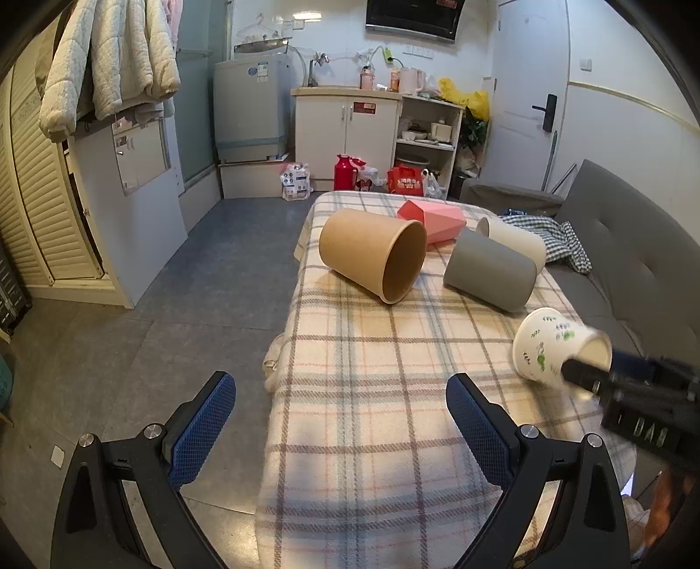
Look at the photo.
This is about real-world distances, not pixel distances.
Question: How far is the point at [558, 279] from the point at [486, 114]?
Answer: Roughly 65 inches.

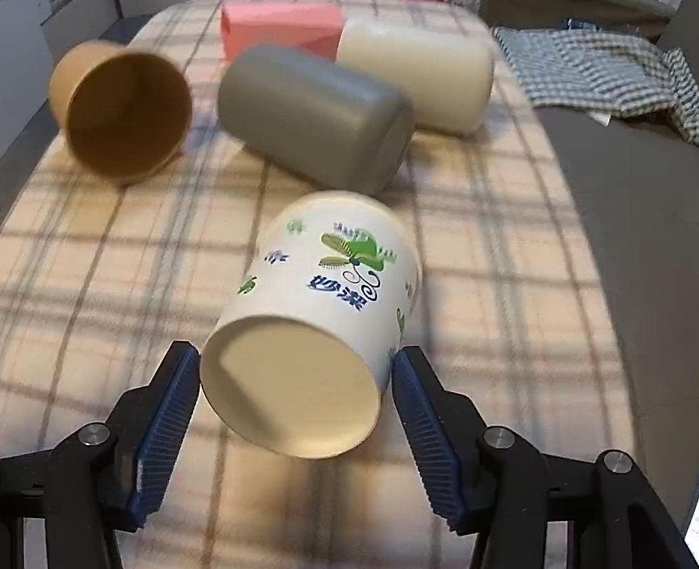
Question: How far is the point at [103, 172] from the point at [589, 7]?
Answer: Roughly 44 inches.

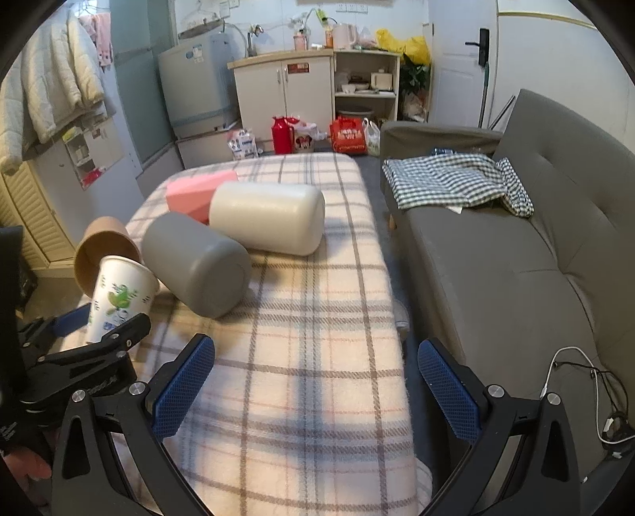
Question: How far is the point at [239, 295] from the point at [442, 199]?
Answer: Roughly 26 inches.

